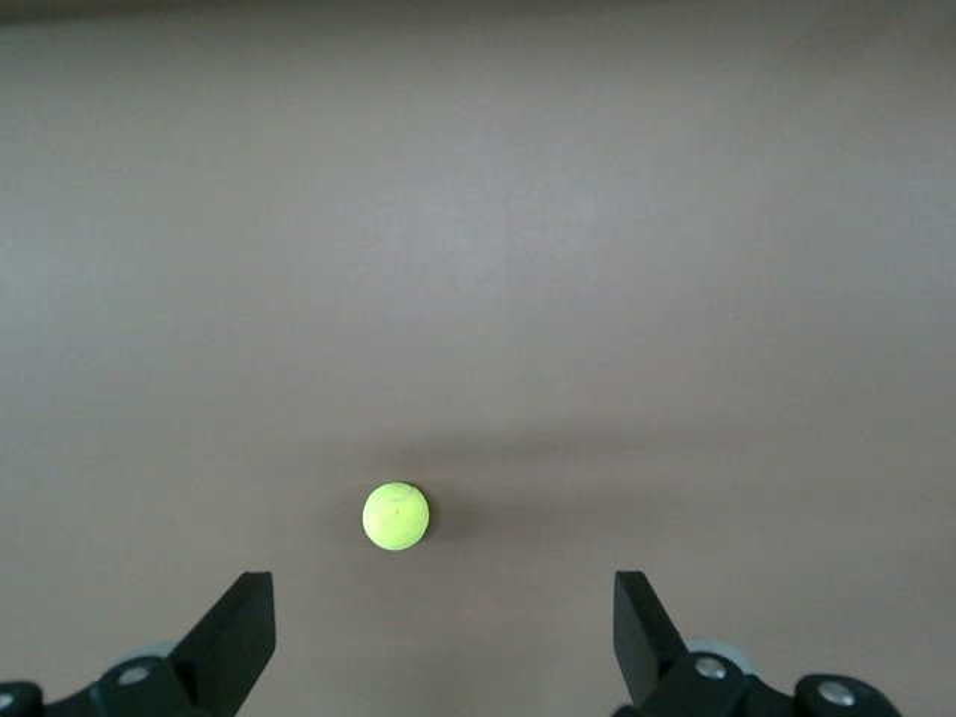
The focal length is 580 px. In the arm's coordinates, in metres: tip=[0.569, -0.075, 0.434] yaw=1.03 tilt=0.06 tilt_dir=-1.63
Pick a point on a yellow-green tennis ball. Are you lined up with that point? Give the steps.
Yellow-green tennis ball: pixel (396, 507)
Where the gripper would land: (494, 376)
Offset right in the image ~ -0.097 m
Offset up in the image ~ -0.121 m
Image right, in the arm's axes = (cos(yaw), sin(yaw)) = (cos(1.03), sin(1.03)) = (0.515, 0.857)
Image up, in the arm's axes = (-sin(yaw), cos(yaw)) = (-0.857, 0.515)
Move = offset right * image right + offset up * image up = -0.097 * (0.515, 0.857) + (-0.121) * (-0.857, 0.515) = (0.054, -0.145) m
Target = tip + move = (0.569, -0.075) + (0.054, -0.145) = (0.623, -0.220) m
Distance to move = sqrt(0.054**2 + (-0.145)**2) = 0.155 m
Lined up (within 0.02 m)? 0.155 >= 0.02, so no
